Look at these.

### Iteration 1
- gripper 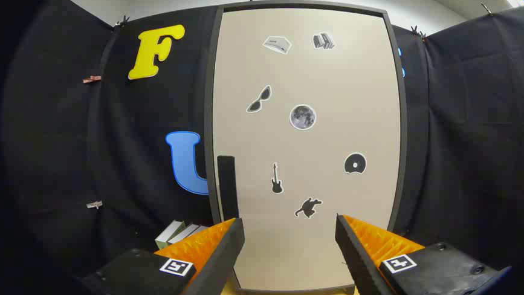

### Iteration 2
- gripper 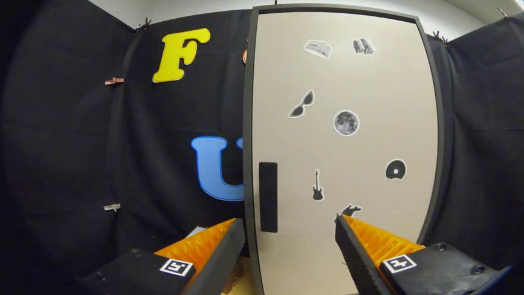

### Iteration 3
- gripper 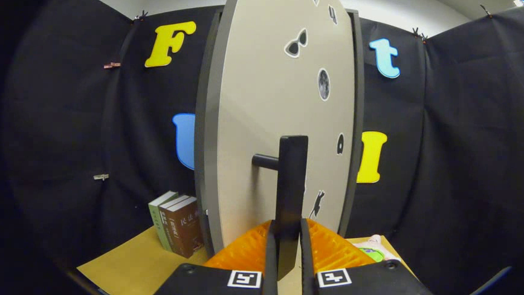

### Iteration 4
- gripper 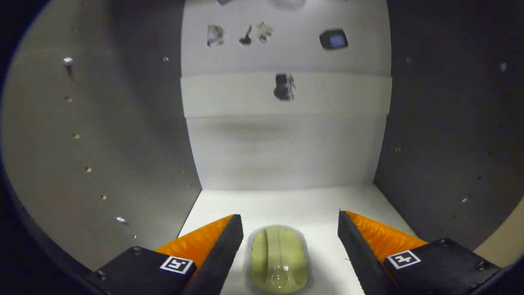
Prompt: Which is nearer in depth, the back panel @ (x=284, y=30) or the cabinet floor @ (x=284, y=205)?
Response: the back panel

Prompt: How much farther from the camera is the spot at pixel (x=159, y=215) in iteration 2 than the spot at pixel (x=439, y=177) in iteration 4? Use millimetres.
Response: 725 millimetres

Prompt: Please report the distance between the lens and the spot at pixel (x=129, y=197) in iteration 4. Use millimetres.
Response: 166 millimetres

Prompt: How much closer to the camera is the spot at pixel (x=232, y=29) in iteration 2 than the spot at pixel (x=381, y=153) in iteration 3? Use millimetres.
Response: 178 millimetres

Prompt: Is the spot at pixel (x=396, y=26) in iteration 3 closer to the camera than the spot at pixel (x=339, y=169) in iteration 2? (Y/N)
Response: N

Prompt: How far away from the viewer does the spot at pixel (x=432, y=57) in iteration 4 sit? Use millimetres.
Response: 158 millimetres

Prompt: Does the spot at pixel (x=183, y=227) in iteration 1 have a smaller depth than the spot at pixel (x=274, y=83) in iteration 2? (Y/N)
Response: N

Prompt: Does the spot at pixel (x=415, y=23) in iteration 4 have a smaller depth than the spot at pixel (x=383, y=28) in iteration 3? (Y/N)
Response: Y

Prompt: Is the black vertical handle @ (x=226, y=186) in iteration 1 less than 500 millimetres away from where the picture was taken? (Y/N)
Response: Y

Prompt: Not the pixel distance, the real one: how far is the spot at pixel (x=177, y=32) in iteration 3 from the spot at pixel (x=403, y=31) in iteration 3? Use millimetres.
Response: 1463 millimetres

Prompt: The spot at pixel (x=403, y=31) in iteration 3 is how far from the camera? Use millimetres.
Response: 868 millimetres

